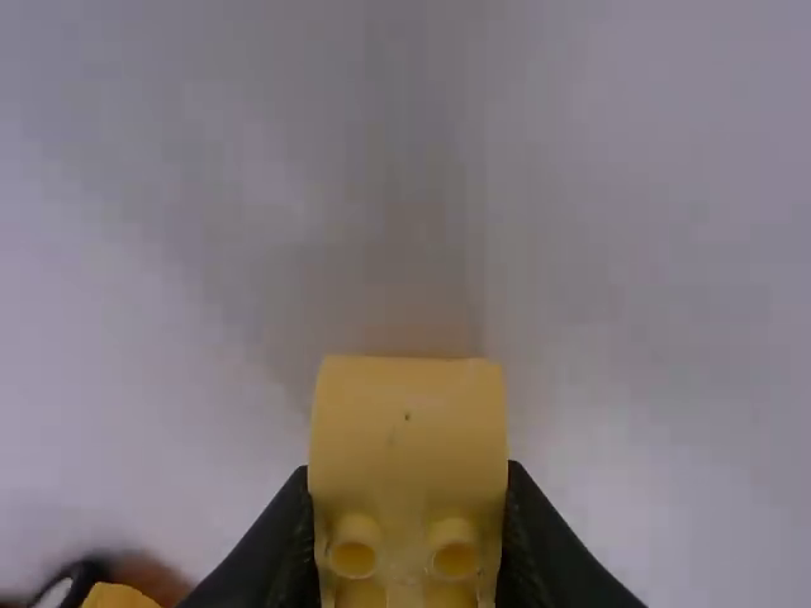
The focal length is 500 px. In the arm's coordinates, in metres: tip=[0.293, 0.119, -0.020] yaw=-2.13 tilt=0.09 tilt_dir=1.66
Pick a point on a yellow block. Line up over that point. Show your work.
Yellow block: pixel (408, 437)
Going straight down, the gripper lands at: (410, 492)
Gap right in the image ≈ 0.000 m
Gap up in the image ≈ 0.020 m
Image right, in the arm's axes = (cos(yaw), sin(yaw)) = (cos(-2.13), sin(-2.13)) = (-0.531, -0.848)
Image up, in the arm's axes = (-sin(yaw), cos(yaw)) = (0.848, -0.531)
Move = gap right × image right + gap up × image up = 0.000 × (-0.531, -0.848) + 0.020 × (0.848, -0.531) = (0.017, -0.011) m
New position = tip + move = (0.293, 0.119) + (0.017, -0.011) = (0.310, 0.108) m
Length of the move = √(0.017² + (-0.011)²) = 0.02025 m
Lined up already (within 0.02 m)? 0.02025 ≥ 0.02, so no
